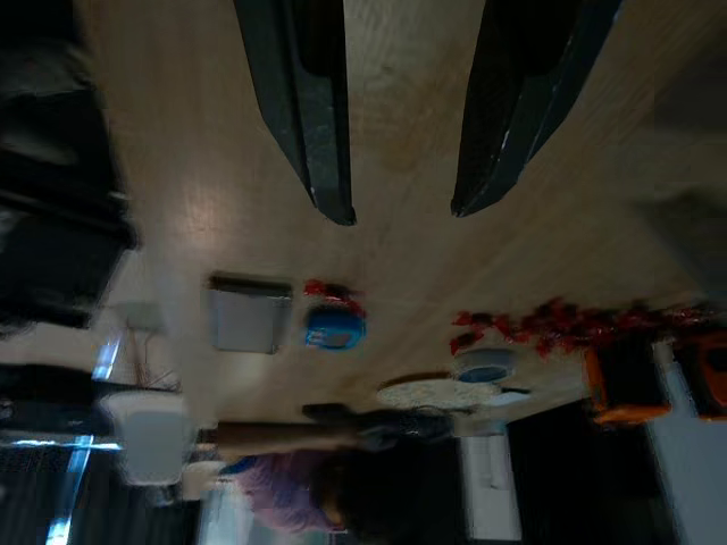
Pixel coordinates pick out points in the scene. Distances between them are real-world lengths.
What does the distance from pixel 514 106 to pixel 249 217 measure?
250mm

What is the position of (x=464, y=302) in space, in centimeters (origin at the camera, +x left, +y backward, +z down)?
(-9.2, -43.7, 2.4)

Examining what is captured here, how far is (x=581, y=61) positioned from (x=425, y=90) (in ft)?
0.515

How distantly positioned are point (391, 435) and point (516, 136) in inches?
36.83

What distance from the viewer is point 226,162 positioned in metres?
0.253

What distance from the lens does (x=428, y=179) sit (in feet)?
0.888

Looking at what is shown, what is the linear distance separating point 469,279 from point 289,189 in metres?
0.187

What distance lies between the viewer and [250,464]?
1.001 m

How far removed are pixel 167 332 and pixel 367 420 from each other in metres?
0.508

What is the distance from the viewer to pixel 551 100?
0.071 m

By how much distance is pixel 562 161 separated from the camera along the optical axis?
260 millimetres

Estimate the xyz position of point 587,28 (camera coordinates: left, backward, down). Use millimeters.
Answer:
(-30, -62, -33)

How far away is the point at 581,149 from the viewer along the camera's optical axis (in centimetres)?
25.2

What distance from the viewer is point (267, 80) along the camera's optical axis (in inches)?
2.73

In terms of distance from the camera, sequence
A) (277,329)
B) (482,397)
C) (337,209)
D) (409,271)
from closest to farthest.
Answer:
(337,209)
(409,271)
(277,329)
(482,397)

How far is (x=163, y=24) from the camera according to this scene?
0.595ft

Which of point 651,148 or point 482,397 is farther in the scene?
point 482,397

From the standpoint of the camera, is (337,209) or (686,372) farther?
(686,372)

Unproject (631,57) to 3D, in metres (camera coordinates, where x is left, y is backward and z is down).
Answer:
(-0.114, -0.201, -0.095)

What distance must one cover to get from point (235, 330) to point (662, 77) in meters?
0.394

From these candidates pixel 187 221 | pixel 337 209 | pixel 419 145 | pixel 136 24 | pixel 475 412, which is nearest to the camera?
pixel 337 209

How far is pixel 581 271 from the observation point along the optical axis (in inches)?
15.20

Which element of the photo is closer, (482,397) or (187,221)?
(187,221)
